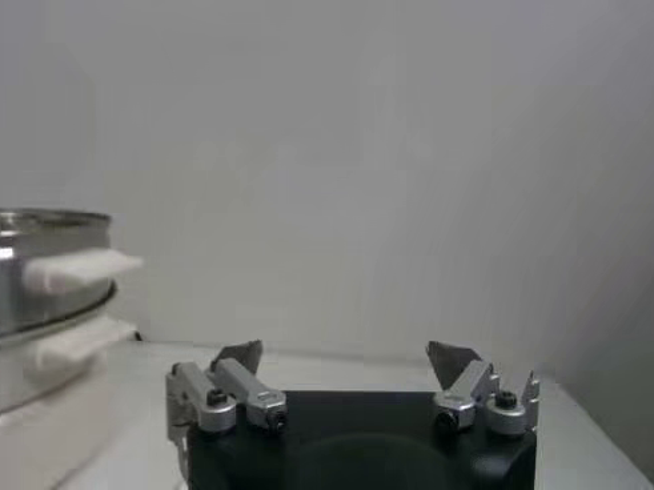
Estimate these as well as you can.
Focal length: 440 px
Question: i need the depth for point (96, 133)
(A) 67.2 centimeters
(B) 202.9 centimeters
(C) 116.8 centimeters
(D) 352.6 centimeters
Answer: A

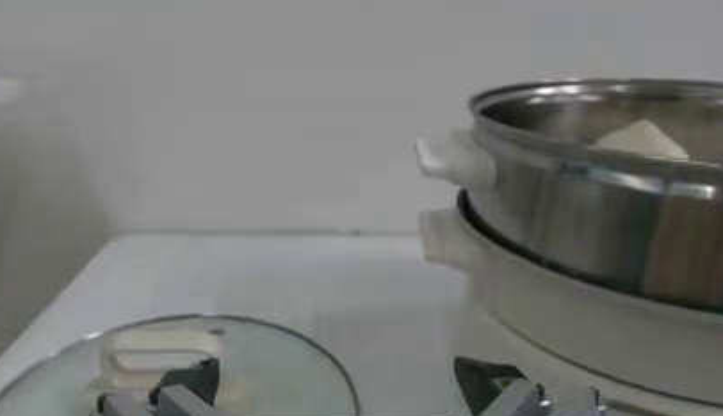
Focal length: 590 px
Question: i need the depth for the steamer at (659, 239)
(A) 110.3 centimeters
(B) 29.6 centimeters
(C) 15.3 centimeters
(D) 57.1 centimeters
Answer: B

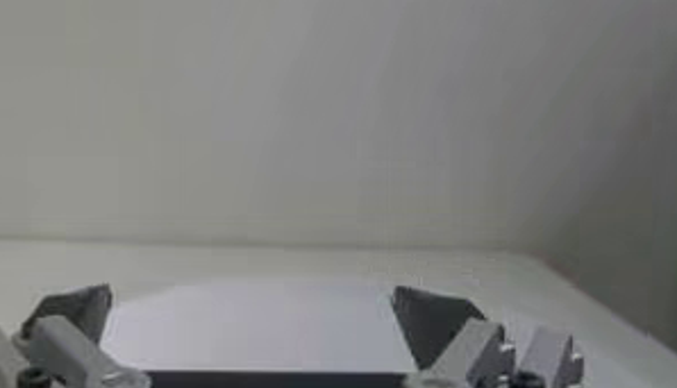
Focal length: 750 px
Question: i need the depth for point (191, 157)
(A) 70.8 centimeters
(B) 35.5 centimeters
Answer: A

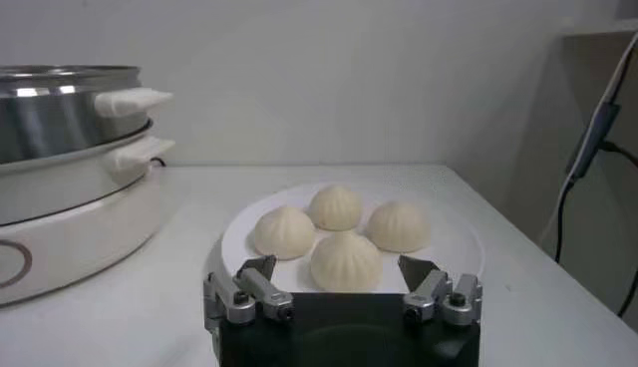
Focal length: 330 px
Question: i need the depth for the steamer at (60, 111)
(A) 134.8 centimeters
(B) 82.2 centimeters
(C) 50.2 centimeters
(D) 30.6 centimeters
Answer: D

